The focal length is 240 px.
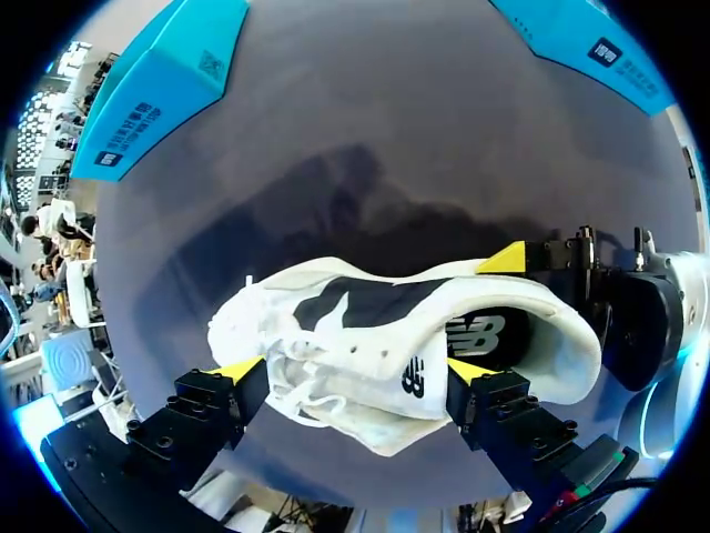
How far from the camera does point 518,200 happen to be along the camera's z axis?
16.1 centimetres

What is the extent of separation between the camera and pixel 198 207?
23.0 centimetres

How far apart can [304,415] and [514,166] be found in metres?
0.252

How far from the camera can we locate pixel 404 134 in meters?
0.176

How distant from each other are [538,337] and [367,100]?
0.241 meters

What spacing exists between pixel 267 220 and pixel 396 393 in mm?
185

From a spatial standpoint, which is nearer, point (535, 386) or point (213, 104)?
point (535, 386)

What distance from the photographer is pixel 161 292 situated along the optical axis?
0.264 meters

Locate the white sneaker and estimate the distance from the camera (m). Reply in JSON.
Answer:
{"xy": [366, 322], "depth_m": 0.115}

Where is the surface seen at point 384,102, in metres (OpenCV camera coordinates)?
(0.029, -0.156, 0.175)

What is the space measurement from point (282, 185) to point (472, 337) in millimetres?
205

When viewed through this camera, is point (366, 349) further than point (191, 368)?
No

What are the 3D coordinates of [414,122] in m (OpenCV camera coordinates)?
(0.054, -0.132, 0.172)

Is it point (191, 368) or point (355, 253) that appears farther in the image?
point (191, 368)

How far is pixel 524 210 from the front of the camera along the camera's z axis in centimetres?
16.1

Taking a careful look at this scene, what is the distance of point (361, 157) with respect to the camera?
186 millimetres

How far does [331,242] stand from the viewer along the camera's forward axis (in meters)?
0.201

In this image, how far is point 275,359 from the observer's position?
136mm
